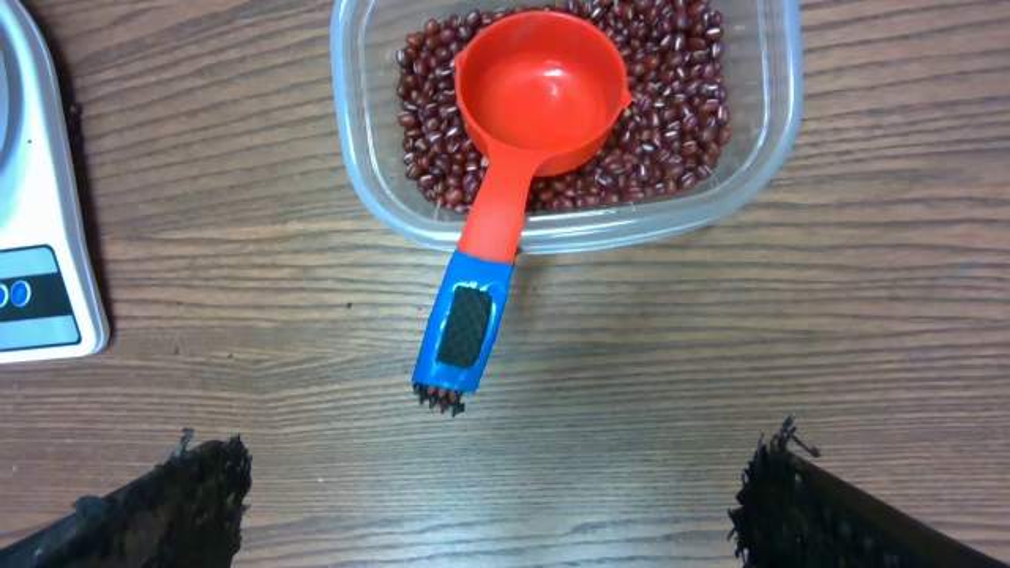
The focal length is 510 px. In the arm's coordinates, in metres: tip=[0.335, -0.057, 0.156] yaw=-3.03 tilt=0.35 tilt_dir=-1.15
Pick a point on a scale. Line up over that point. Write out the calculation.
Scale: at (54, 325)
Going straight down, the gripper lands at: (539, 320)
Offset right in the picture: about -0.262 m
Offset up in the picture: about -0.008 m
Picture right, in the arm's axes = (cos(yaw), sin(yaw)) = (cos(-3.03), sin(-3.03)) = (-0.994, -0.111)
Picture up, in the arm's axes = (-sin(yaw), cos(yaw)) = (0.111, -0.994)
Move = offset right * picture right + offset up * picture up = -0.262 * (-0.994, -0.111) + (-0.008) * (0.111, -0.994) = (0.260, 0.037) m
New position = tip + move = (0.335, -0.057) + (0.260, 0.037) = (0.595, -0.020) m
Distance to move = sqrt(0.260^2 + 0.037^2) = 0.263 m
Lined up to begin with (within 0.02 m)? 0.263 >= 0.02, so no
